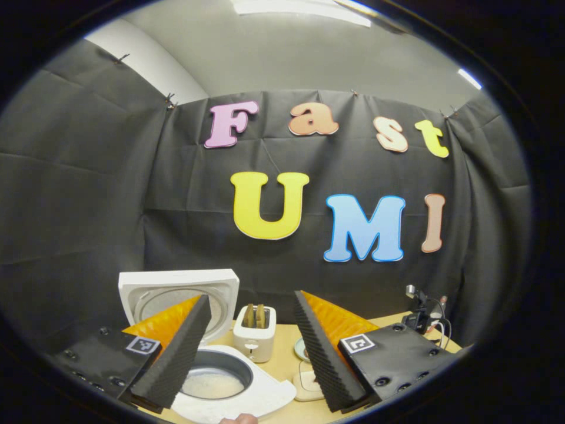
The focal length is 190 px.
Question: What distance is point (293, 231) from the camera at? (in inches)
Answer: I'd say 30.1 in.

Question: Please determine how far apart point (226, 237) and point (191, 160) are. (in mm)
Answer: That's roughly 501 mm.

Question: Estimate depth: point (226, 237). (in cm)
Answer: Roughly 78.7 cm.

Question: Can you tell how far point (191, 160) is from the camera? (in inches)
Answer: About 34.2 in from the camera.

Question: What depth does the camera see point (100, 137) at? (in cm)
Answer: Looks like 48.2 cm.

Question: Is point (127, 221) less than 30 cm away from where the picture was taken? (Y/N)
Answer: N

